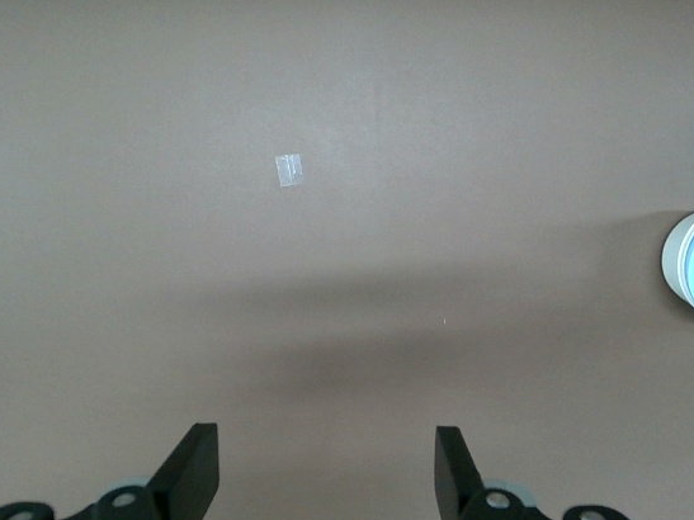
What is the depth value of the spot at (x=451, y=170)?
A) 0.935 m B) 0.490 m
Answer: B
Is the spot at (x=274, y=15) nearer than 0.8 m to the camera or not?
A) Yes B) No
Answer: A
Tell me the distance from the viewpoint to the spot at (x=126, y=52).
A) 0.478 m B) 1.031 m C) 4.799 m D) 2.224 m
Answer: A
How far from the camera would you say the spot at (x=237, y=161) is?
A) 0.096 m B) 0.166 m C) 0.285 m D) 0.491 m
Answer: D
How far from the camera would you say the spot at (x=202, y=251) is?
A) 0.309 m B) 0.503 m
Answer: B
